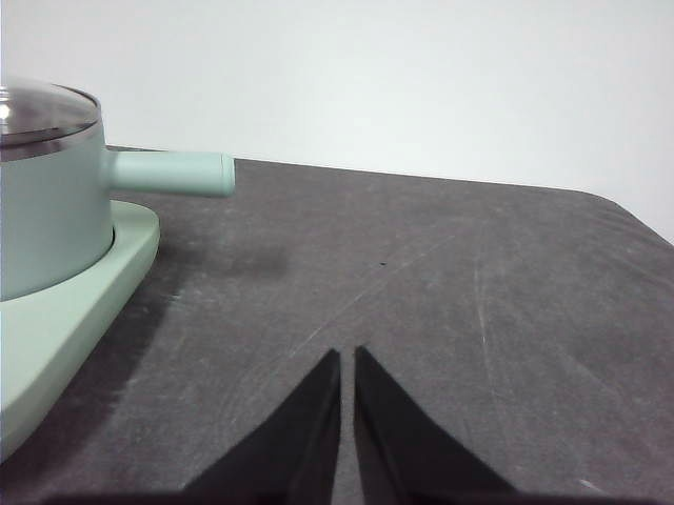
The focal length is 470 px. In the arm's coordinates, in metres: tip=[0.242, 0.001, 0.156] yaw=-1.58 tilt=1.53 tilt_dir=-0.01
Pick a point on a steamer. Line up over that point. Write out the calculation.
Steamer: at (47, 200)
Spot straight below the gripper: below the image
Error right in the image: about -0.165 m
Error up in the image: about 0.153 m
Image right, in the arm's axes = (cos(yaw), sin(yaw)) = (cos(-1.58), sin(-1.58)) = (-0.009, -1.000)
Image up, in the arm's axes = (-sin(yaw), cos(yaw)) = (1.000, -0.009)
Move = error right * image right + error up * image up = -0.165 * (-0.009, -1.000) + 0.153 * (1.000, -0.009) = (0.154, 0.164) m
Goal = tip + move = (0.242, 0.001) + (0.154, 0.164) = (0.396, 0.165) m
Distance to move = sqrt(0.154^2 + 0.164^2) = 0.225 m
Lined up to begin with (within 0.02 m)? 0.225 >= 0.02, so no
